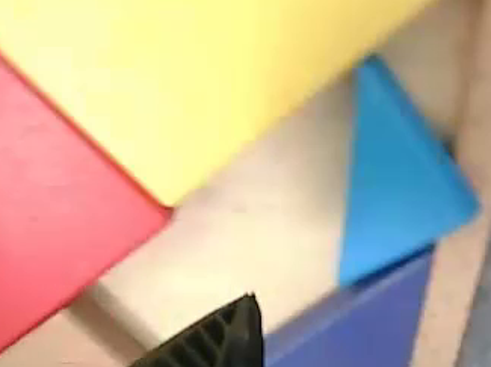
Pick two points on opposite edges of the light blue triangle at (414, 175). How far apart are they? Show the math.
Actual size ≈ 2.4 cm
Edge pixels: (349, 170), (467, 179)
Size in pixels = √((467 - 349)² + (179 - 170)²) = 118 px
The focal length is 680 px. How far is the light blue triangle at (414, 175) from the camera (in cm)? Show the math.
Depth = focal length × actual size / size in pixels = 680 × 2.4 / 118 = 13.8 cm
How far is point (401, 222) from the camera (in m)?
0.146
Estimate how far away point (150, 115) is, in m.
0.140
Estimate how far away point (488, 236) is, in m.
0.146
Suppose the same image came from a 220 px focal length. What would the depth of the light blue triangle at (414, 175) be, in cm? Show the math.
Depth = focal length × actual size / size in pixels = 220 × 2.4 / 118 = 4.5 cm
